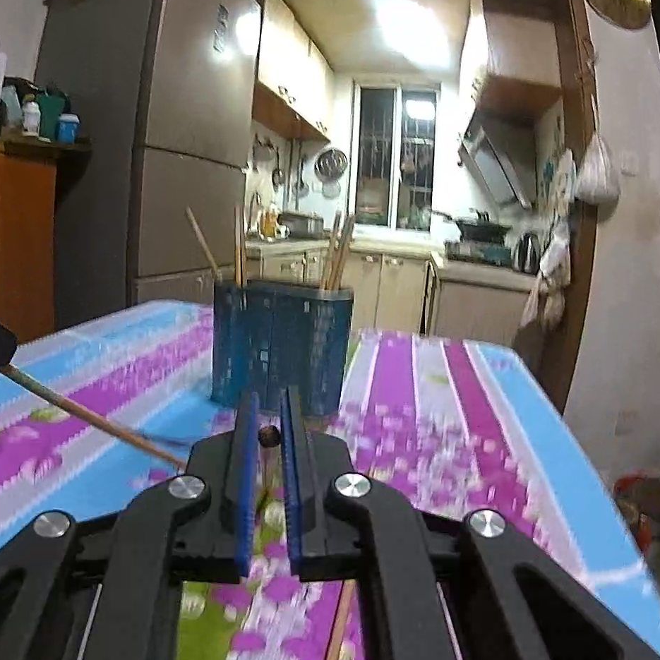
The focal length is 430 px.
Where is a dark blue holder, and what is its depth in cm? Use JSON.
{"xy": [277, 333], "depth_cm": 43.7}
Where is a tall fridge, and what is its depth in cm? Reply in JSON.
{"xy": [147, 56], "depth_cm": 100.8}
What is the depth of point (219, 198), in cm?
139.4
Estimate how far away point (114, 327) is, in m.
0.747
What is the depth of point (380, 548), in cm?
6.1
